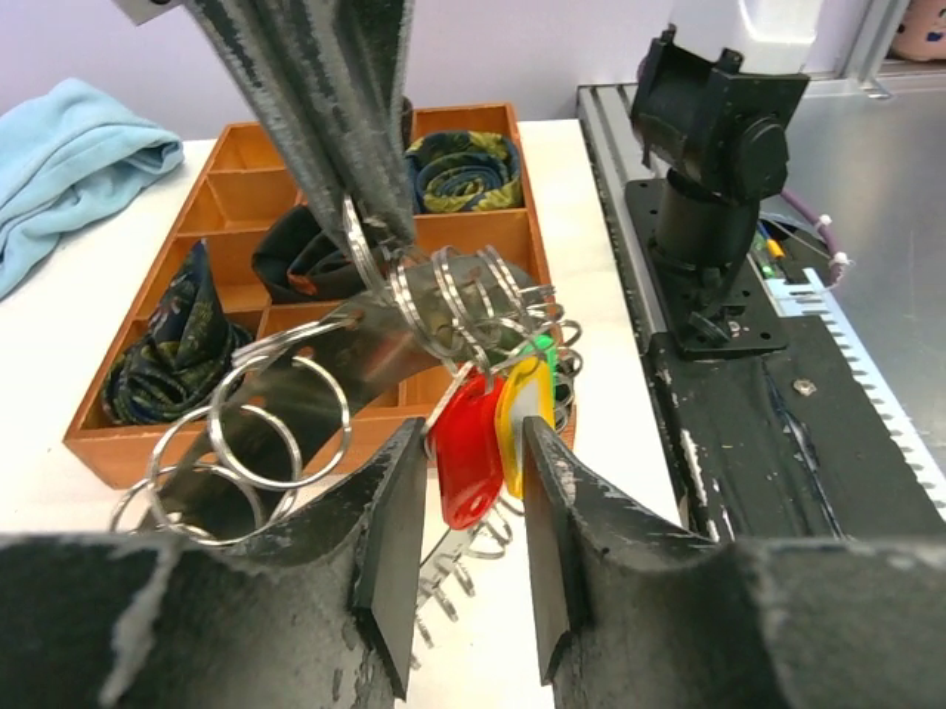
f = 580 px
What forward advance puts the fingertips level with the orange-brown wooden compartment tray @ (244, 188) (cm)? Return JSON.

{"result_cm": 32.0}

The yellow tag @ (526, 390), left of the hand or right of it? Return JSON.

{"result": "right"}

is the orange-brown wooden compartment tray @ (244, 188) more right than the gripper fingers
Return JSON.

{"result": false}

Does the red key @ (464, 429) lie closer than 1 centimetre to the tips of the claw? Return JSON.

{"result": false}

